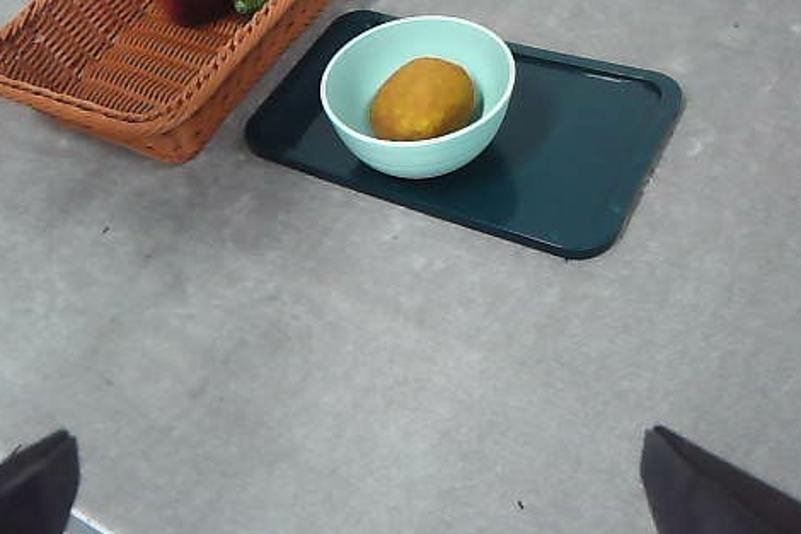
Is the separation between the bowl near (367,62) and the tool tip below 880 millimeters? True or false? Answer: True.
